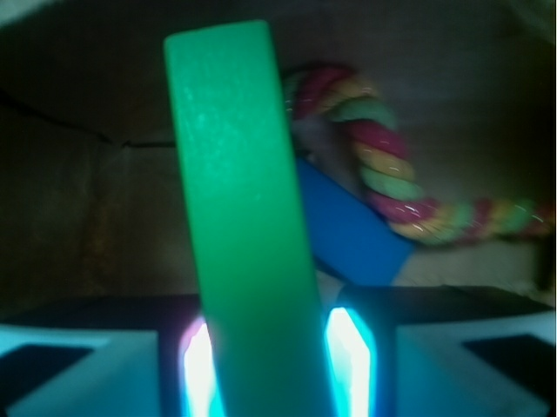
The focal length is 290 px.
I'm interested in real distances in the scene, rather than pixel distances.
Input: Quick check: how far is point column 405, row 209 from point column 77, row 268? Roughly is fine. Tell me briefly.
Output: Roughly 0.14 meters.
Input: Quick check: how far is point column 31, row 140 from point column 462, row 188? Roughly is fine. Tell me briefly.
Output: Roughly 0.17 meters.
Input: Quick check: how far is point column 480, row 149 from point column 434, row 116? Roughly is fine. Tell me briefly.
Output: Roughly 0.03 meters.
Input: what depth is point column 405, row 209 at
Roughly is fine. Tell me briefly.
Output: Around 0.11 meters.
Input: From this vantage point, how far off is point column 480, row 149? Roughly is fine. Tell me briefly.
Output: Roughly 0.12 meters.
